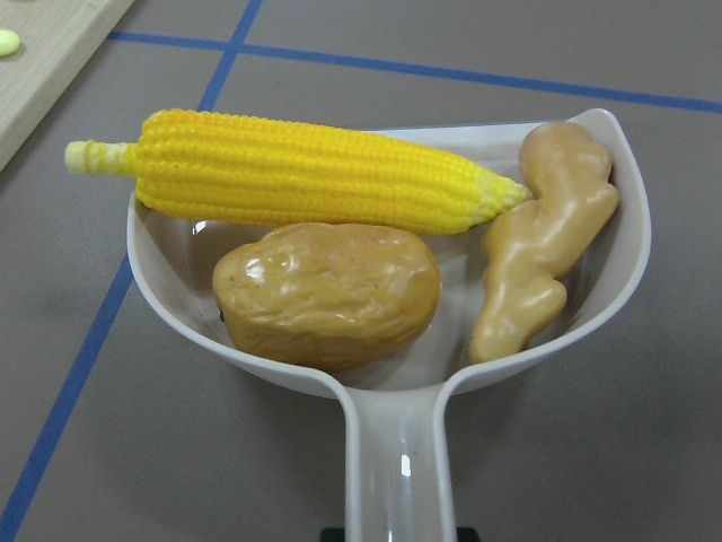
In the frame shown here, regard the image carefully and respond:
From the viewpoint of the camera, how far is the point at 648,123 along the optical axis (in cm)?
33.7

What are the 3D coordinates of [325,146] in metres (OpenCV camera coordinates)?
(-0.015, -0.052, 0.213)

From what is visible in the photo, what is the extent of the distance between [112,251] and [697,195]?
33.9 centimetres

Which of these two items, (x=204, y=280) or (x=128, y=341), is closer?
(x=204, y=280)

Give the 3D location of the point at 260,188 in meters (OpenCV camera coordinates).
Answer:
(-0.041, -0.035, 0.211)

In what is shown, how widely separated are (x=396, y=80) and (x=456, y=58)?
4.8 centimetres

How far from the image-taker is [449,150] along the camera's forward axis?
0.831 feet

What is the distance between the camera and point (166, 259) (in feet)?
0.741

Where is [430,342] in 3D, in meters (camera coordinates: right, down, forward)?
(0.031, 0.031, 0.234)

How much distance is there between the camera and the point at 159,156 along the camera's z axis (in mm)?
209

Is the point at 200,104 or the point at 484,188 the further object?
the point at 200,104

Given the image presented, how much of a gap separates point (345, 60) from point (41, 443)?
11.69 inches

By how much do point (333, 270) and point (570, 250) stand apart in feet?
0.318

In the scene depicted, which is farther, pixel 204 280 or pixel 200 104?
pixel 200 104

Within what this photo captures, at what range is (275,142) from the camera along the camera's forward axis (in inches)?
8.37

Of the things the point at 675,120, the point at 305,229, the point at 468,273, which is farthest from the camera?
the point at 675,120

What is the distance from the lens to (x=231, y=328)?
7.92 inches

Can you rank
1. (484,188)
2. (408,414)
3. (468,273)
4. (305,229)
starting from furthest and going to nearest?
(468,273)
(484,188)
(305,229)
(408,414)

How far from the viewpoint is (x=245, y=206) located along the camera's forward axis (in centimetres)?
21.6

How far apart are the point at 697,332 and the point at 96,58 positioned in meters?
0.420

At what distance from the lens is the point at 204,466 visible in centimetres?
23.6

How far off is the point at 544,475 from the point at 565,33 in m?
0.313

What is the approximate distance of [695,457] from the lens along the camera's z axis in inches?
9.23
